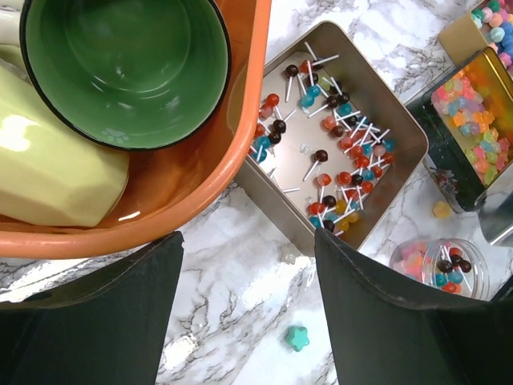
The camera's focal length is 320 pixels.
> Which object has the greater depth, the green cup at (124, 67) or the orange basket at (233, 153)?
the green cup
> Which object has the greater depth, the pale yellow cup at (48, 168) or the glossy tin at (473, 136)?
the glossy tin
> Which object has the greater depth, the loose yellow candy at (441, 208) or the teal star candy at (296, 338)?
the loose yellow candy
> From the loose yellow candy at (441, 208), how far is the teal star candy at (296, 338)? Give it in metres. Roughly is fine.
0.25 m
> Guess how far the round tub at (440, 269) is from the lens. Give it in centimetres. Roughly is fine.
34 cm
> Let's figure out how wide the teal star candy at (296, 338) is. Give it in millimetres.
24 mm
